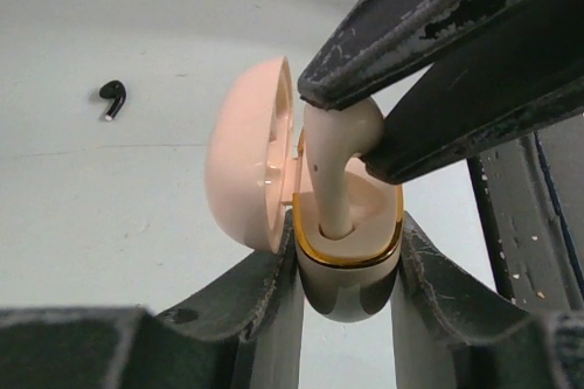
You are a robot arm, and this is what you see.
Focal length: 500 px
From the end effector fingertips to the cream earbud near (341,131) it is 67 mm.
